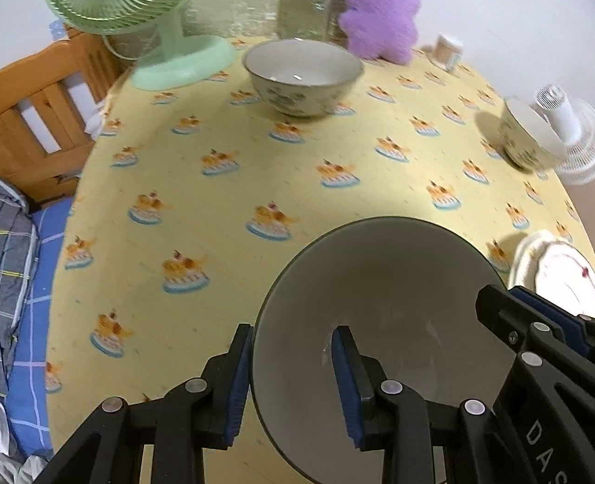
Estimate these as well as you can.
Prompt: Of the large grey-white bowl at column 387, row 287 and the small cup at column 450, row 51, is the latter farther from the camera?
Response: Yes.

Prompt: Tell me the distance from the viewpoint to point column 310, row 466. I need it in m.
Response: About 0.083 meters.

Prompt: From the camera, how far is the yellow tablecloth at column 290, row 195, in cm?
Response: About 25.5 centimeters.

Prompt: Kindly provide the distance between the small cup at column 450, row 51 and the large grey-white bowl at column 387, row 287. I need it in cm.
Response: About 53.6 centimeters.

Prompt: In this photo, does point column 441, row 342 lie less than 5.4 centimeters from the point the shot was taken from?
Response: No.

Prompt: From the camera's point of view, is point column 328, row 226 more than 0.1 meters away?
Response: Yes.

